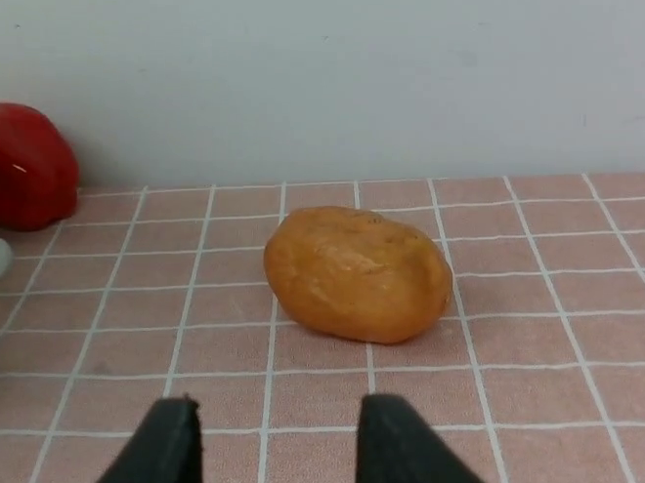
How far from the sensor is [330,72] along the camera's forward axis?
53.4 cm

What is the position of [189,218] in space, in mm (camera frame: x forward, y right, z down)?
(530, -80, -14)

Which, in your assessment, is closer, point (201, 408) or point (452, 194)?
point (201, 408)

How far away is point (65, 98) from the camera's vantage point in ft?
1.785

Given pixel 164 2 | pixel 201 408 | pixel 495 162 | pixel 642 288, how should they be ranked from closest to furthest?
pixel 201 408, pixel 642 288, pixel 164 2, pixel 495 162

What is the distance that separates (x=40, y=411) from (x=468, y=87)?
31.2 centimetres

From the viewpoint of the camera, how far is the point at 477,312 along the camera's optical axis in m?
0.436

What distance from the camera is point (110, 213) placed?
541 millimetres

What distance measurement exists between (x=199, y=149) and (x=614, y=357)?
0.929 feet

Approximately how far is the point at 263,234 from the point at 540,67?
0.620 feet

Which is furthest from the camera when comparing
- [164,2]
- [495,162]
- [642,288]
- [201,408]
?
[495,162]

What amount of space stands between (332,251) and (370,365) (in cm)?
5.5

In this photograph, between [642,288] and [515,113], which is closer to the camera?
[642,288]

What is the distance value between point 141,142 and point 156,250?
3.77 inches

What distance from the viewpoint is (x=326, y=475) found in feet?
1.122

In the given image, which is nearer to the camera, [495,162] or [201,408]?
[201,408]

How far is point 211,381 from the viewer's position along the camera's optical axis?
39.5cm

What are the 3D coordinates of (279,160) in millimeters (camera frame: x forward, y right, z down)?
(570, -27, -52)

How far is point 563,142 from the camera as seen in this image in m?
0.559

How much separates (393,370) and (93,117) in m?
0.271

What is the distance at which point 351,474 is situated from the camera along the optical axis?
0.341m

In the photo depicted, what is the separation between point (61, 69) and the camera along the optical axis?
533mm

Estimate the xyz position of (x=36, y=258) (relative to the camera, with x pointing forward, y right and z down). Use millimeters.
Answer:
(497, -164, 10)
